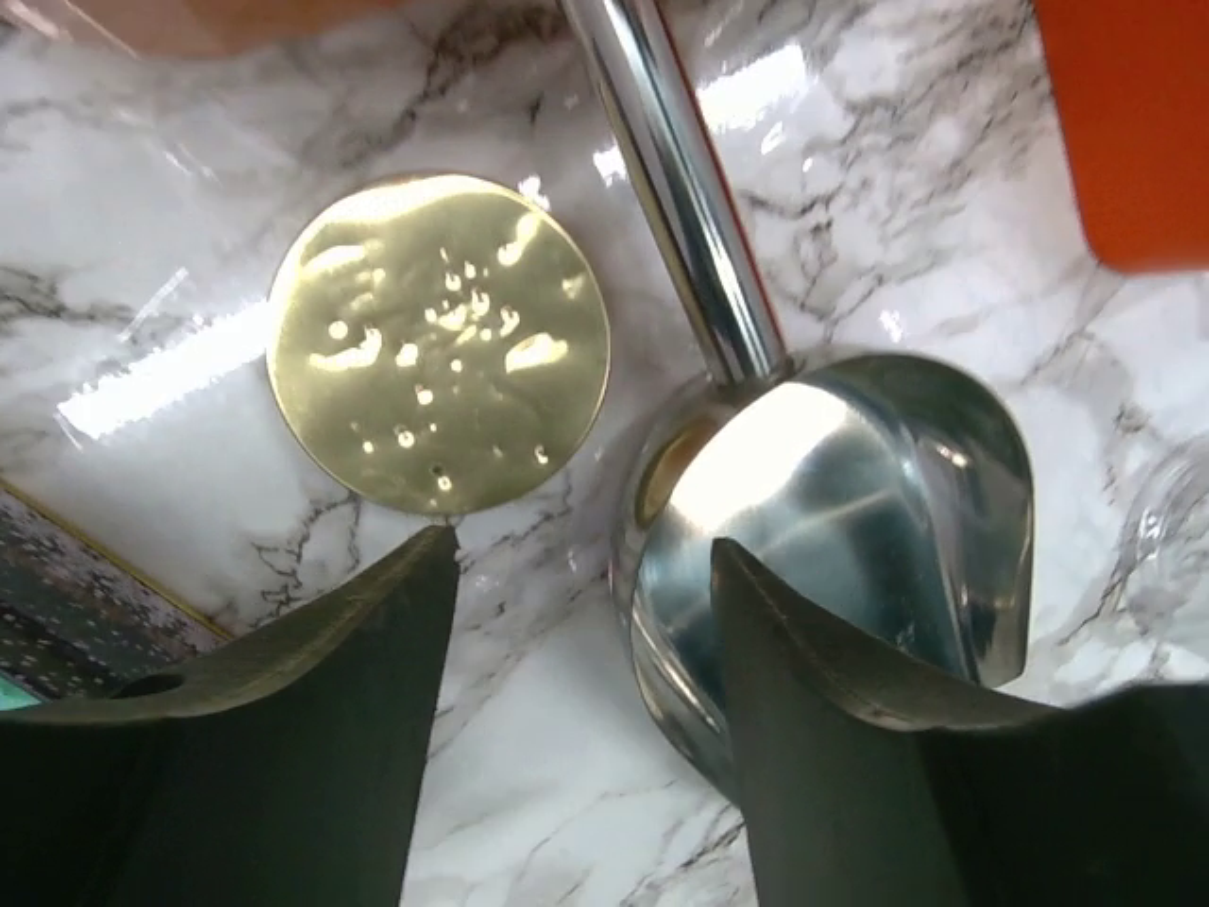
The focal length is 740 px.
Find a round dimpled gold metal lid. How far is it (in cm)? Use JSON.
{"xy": [439, 350], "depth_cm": 18.0}
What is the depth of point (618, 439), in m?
0.20
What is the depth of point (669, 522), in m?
0.17
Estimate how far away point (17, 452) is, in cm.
17.0
